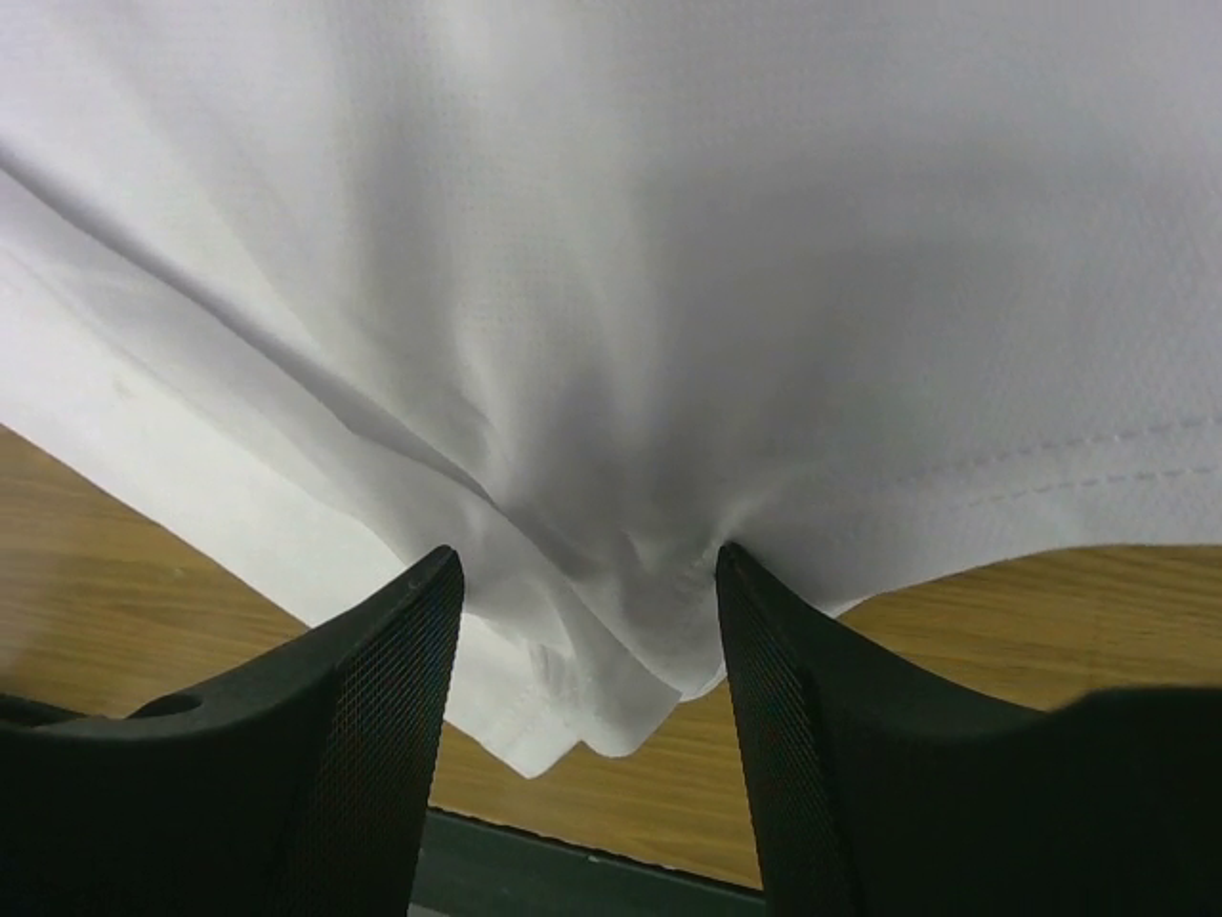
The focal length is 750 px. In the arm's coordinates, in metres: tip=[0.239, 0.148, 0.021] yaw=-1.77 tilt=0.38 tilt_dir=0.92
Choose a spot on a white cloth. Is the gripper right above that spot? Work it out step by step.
White cloth: at (579, 295)
Where the gripper would land: (596, 540)
Error right in the image ~ -0.002 m
Error up in the image ~ 0.053 m
Image right, in the arm's axes = (cos(yaw), sin(yaw)) = (cos(-1.77), sin(-1.77)) = (-0.198, -0.980)
Image up, in the arm's axes = (-sin(yaw), cos(yaw)) = (0.980, -0.198)
Move = error right * image right + error up * image up = -0.002 * (-0.198, -0.980) + 0.053 * (0.980, -0.198) = (0.052, -0.009) m
New position = tip + move = (0.239, 0.148) + (0.052, -0.009) = (0.291, 0.139) m
Distance to move = sqrt(0.052**2 + (-0.009)**2) = 0.053 m
Lined up (within 0.02 m)? 0.053 >= 0.02, so no
